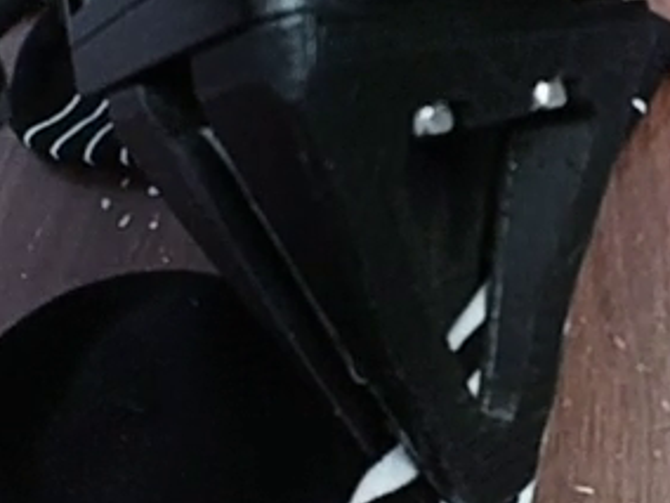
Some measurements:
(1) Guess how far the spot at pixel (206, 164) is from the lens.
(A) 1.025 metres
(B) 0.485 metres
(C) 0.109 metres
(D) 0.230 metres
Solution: (C) 0.109 metres
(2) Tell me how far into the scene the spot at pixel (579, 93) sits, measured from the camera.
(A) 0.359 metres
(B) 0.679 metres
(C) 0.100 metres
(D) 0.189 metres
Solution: (C) 0.100 metres
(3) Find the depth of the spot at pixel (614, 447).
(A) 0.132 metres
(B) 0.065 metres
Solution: (A) 0.132 metres
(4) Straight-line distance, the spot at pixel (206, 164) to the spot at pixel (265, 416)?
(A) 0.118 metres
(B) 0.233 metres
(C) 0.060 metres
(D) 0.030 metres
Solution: (C) 0.060 metres
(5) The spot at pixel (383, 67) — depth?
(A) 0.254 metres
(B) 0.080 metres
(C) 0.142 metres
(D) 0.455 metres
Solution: (B) 0.080 metres
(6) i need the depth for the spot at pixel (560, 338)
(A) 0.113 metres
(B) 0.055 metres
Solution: (A) 0.113 metres
